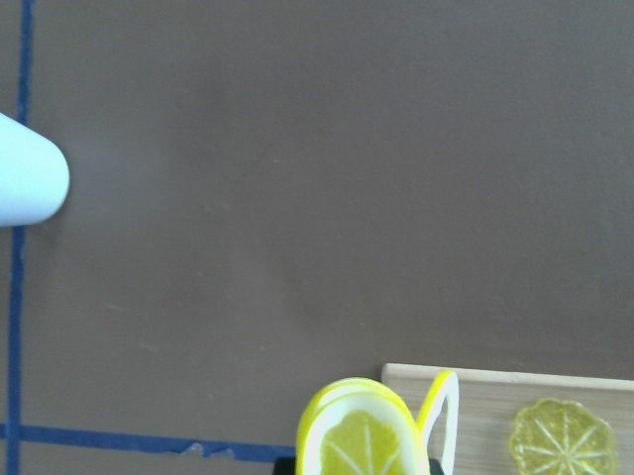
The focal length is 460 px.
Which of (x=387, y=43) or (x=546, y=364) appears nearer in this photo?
(x=546, y=364)

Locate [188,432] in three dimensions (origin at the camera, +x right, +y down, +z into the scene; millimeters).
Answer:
(-78, 118, 274)

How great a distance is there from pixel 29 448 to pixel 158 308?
12.9 centimetres

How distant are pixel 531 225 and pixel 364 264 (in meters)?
0.092

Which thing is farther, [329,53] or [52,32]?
[52,32]

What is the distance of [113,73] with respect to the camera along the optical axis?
29.5 centimetres

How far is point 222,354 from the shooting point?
273mm

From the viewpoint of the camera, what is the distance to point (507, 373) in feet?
0.782

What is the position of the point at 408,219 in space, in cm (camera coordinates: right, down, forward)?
(5.1, -0.9, 25.7)

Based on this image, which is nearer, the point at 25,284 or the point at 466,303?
the point at 466,303

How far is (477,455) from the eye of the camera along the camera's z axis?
0.767 feet

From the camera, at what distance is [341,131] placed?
10.49 inches

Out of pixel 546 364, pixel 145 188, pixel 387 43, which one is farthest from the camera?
pixel 145 188

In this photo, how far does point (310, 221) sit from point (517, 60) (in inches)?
5.69

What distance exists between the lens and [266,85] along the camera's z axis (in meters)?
0.276

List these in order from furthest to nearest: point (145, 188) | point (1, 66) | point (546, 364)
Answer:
1. point (1, 66)
2. point (145, 188)
3. point (546, 364)

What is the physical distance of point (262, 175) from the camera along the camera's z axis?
0.898 ft

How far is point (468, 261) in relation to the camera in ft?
0.822

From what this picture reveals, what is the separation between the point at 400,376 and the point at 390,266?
0.194ft

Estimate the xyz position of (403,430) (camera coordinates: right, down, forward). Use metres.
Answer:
(0.024, 0.055, 0.129)

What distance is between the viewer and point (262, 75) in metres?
0.277

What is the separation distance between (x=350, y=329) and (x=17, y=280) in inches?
8.66

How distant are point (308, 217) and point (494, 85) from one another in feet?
0.415
